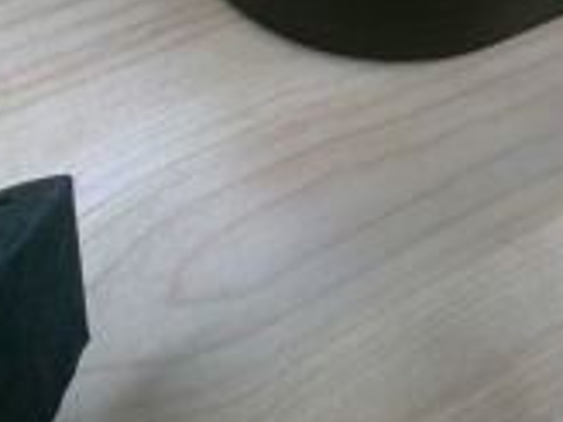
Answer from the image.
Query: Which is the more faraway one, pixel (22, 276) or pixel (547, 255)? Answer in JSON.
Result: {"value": "pixel (547, 255)"}
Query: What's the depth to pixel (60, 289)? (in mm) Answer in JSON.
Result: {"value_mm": 89}
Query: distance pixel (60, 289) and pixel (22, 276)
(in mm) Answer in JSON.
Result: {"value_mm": 10}
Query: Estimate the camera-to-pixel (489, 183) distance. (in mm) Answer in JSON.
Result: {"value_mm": 130}
